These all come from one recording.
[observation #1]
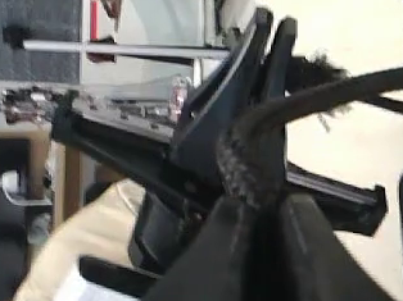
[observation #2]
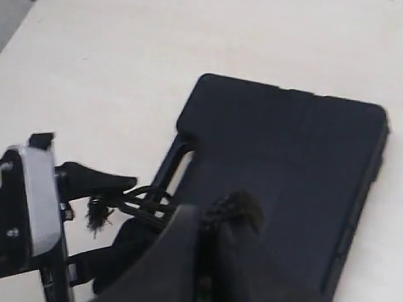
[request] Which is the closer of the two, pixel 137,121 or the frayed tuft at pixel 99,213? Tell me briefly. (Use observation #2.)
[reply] The closer one is the frayed tuft at pixel 99,213.
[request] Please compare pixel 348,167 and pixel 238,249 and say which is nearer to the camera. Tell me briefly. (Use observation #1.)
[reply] Pixel 238,249 is nearer the lens.
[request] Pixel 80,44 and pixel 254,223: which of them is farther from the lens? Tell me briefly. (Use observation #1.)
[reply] It's pixel 80,44.
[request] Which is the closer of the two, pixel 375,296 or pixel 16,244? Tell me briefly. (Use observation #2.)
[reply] Pixel 16,244 is nearer the lens.
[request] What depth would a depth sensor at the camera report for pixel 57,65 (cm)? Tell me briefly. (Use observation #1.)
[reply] It's 170.1 centimeters away.
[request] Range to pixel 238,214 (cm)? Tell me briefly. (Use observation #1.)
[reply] Approximately 10.7 centimeters.
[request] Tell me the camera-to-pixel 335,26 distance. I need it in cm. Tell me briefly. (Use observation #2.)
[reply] Around 52.9 centimeters.
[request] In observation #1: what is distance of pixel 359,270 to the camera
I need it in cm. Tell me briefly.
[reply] Pixel 359,270 sits about 8.8 centimeters away.
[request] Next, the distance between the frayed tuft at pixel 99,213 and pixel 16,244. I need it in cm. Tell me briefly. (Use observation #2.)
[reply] Estimated: 9.1 centimeters.
